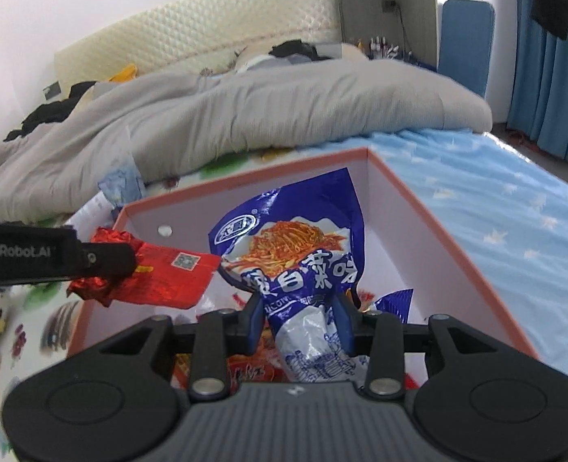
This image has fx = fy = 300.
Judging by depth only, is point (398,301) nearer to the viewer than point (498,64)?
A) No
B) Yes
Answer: B
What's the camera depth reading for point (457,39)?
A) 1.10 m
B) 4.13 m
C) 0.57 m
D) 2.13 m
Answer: A
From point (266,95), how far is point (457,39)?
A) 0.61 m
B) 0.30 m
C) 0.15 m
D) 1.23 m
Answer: D
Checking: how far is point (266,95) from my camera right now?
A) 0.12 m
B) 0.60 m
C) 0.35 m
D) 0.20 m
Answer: B
